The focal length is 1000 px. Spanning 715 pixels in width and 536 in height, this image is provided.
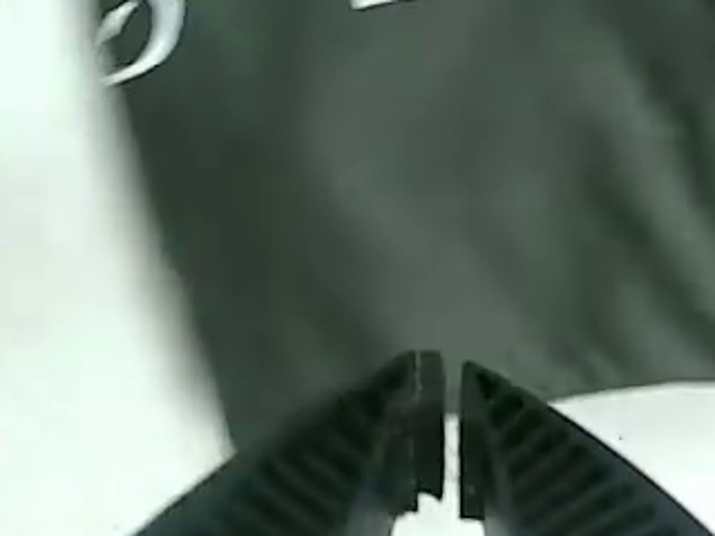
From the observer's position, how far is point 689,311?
0.214 meters

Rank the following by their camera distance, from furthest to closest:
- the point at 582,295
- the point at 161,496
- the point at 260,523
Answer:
the point at 161,496 > the point at 582,295 > the point at 260,523

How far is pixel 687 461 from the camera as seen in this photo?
0.263 metres

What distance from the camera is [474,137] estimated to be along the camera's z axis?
222 millimetres

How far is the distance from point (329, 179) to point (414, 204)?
0.78 inches

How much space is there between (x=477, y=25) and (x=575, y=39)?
0.072 ft

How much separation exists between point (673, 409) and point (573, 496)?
16.9 cm

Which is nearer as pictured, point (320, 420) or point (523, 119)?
point (320, 420)

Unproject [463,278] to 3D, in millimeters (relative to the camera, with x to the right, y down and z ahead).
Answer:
(23, 2, 223)

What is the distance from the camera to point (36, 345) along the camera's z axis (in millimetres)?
286

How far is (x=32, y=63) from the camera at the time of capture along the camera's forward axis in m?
0.283

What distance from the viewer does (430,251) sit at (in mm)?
224

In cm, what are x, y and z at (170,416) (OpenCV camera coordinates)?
(-4.9, 4.0, 28.1)

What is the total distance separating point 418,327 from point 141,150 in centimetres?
7.8

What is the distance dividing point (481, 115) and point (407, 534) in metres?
0.118

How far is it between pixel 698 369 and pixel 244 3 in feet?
0.429

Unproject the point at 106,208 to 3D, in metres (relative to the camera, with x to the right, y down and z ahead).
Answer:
(-0.066, -0.016, 0.282)

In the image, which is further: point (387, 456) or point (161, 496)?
point (161, 496)

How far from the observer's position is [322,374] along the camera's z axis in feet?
0.755

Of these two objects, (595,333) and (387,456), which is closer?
(387,456)

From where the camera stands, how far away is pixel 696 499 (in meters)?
0.263

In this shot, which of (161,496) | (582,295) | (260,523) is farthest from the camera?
(161,496)

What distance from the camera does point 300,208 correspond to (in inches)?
9.02
